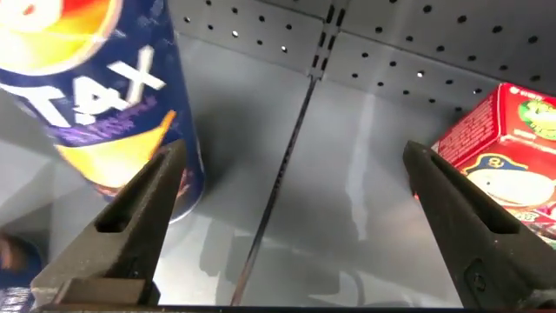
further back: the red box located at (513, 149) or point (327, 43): Point (327, 43).
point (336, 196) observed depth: 22.4 centimeters.
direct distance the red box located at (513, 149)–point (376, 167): 9.9 centimeters.
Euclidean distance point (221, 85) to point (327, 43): 10.2 centimeters.
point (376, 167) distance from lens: 23.7 centimeters.
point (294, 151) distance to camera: 23.9 centimeters.
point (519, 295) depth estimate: 6.4 centimeters.
